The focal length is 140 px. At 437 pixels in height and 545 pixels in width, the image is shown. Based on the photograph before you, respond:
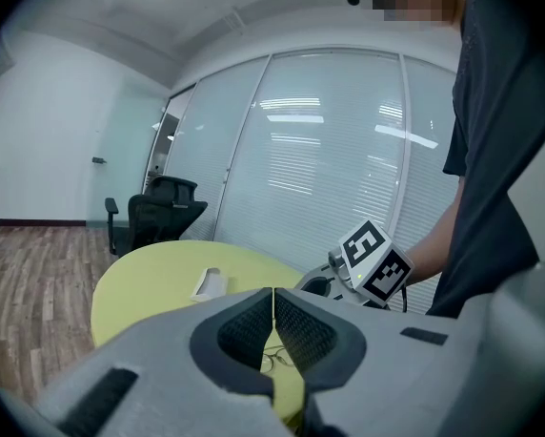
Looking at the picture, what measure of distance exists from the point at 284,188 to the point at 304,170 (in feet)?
0.531

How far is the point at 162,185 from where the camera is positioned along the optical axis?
0.683 metres

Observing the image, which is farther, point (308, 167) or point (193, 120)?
point (193, 120)

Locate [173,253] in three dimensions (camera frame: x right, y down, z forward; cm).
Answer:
(-42.6, 15.1, 54.2)

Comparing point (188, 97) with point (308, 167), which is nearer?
point (308, 167)

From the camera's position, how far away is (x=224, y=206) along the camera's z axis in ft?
3.477

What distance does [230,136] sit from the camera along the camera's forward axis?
1059 mm

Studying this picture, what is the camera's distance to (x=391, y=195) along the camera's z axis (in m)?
0.624

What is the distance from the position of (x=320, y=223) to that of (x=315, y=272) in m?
0.582

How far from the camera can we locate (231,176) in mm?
1041

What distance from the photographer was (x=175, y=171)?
1.408 meters

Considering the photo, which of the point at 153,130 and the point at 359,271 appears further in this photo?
the point at 153,130

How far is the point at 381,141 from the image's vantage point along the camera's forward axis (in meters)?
0.633

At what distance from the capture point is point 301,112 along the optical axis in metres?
0.824

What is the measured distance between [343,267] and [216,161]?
1.212 m

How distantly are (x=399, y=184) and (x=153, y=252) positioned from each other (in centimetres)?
120.5

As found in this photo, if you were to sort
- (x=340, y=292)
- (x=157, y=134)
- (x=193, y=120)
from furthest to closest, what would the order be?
1. (x=157, y=134)
2. (x=193, y=120)
3. (x=340, y=292)

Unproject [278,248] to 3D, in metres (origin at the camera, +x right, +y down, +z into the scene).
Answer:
(0.038, 0.186, 0.876)

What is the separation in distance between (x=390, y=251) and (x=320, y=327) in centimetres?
11.7

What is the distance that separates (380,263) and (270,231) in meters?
0.788

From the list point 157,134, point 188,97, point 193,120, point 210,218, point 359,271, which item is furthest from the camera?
point 157,134

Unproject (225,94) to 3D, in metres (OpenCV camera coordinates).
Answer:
(-0.469, -1.232, 1.133)

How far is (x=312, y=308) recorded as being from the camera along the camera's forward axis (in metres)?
0.073
